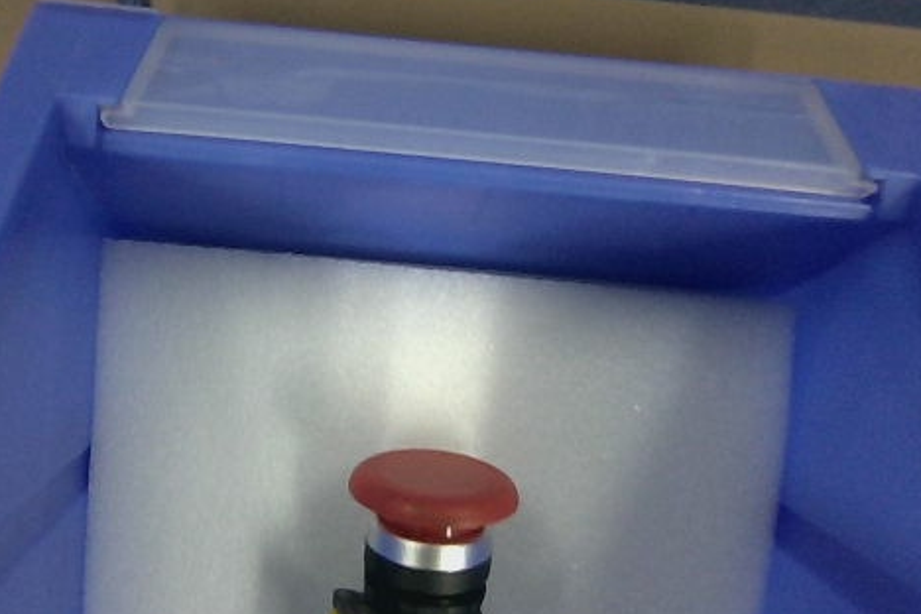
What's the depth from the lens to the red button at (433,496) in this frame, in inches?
7.9 inches
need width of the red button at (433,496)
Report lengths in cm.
3.7 centimeters
